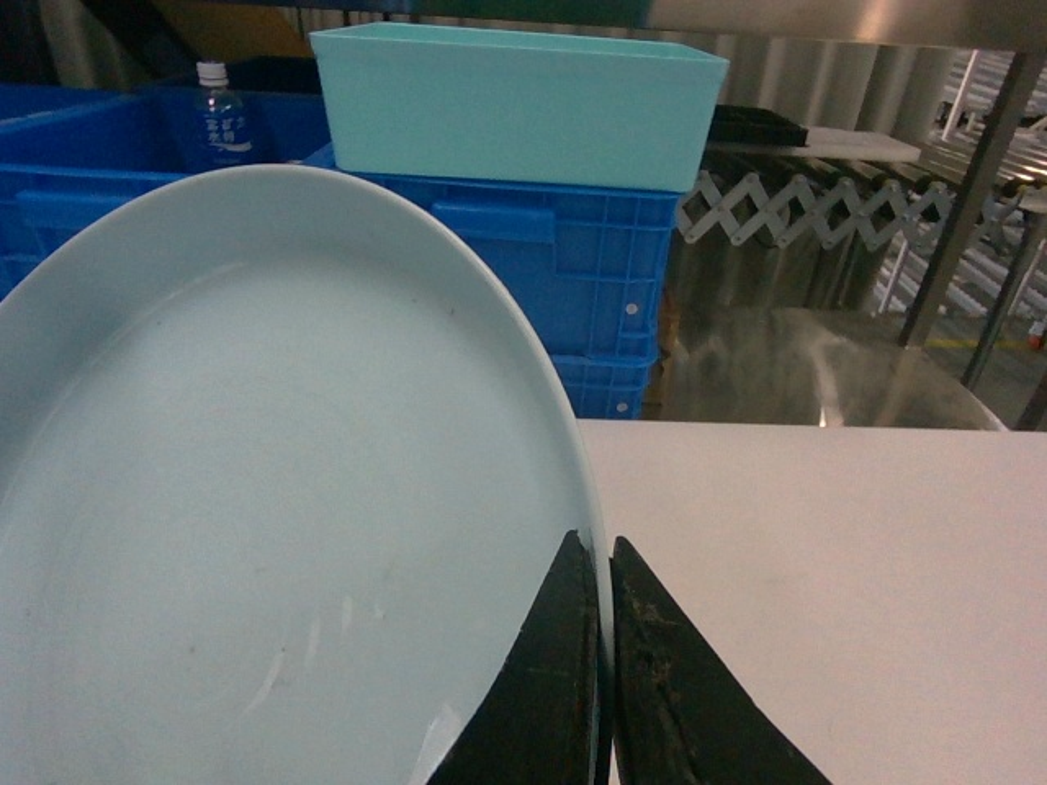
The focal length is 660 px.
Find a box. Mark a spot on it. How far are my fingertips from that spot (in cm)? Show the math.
Where the fingertips would meet: pixel (590, 554), depth ≈ 10.1 cm
Box: pixel (427, 102), depth ≈ 50.7 cm
Forward = object depth - fingertip depth = 50.7 - 10.1 = 40.6 cm
Right of the fingertips ≈ -9.0 cm
Down from the fingertips ≈ -25.9 cm
Straight-line distance = √(forward² + right² + down²) = √(40.6² + (-9.0)² + (-25.9)²) = 49.0 cm
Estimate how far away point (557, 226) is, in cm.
56.1
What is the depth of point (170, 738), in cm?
12.5
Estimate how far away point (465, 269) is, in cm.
10.7
